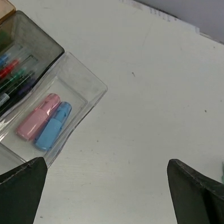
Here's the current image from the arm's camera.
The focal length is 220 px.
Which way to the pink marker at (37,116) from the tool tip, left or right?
Left
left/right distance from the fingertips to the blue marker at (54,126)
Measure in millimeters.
84 millimeters left
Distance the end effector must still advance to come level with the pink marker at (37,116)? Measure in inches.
5.8 inches
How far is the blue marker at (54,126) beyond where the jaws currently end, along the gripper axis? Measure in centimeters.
14.1 centimeters
